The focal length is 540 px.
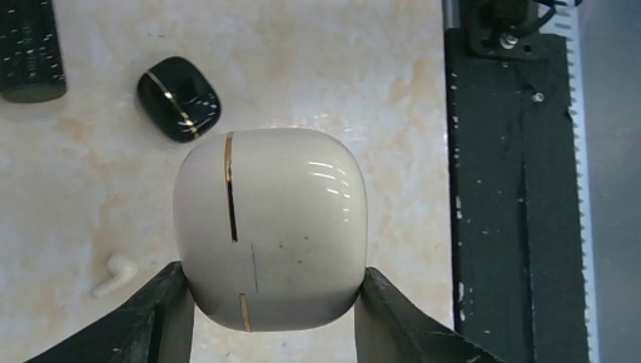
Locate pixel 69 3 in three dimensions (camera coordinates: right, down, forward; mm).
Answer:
(-164, -117, 345)

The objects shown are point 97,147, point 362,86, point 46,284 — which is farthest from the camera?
point 362,86

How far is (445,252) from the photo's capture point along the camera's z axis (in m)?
0.421

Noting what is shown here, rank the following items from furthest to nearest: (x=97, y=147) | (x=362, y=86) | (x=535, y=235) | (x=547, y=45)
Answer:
(x=547, y=45)
(x=535, y=235)
(x=362, y=86)
(x=97, y=147)

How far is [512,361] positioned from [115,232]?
31.2 centimetres

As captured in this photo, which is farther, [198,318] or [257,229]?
[198,318]

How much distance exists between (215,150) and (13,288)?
0.260 meters

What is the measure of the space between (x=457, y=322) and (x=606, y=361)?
5.57 inches

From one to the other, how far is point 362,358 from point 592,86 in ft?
1.468

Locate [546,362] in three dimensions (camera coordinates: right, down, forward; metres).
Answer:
(0.176, 0.142, 0.433)

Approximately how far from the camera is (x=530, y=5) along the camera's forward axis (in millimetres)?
467

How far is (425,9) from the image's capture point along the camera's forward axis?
0.448 metres

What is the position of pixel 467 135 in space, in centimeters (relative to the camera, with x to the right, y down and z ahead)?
(11.5, -3.5, 44.1)

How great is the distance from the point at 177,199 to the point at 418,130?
0.331 m

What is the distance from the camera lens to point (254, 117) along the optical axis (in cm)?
38.1

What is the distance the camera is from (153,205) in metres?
0.345

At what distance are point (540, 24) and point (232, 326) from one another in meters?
0.406

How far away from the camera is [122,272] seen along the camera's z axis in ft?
1.060

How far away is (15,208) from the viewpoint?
314 mm

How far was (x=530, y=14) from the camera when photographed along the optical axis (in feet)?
1.526

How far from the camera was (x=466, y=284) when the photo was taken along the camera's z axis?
1.381 feet

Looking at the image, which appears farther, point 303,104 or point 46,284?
point 303,104

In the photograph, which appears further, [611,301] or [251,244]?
[611,301]
